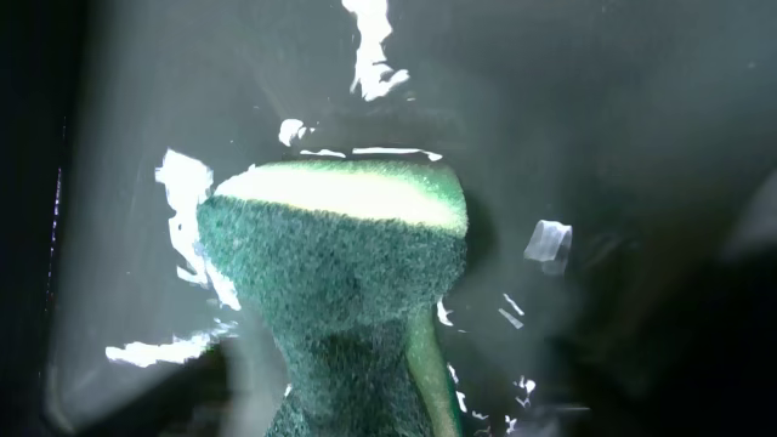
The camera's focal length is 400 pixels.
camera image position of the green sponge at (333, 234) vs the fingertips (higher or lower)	higher
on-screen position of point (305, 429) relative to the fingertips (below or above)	below
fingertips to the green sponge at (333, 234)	3.6 cm
